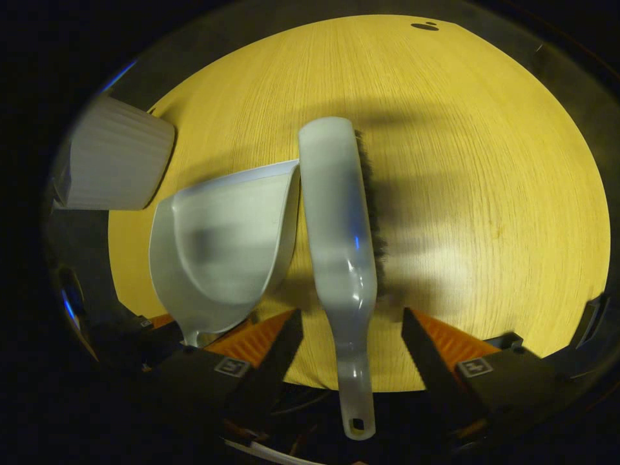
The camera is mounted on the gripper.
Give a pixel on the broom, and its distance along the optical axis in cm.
(338, 220), 13 cm
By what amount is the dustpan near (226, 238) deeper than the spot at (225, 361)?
13 cm
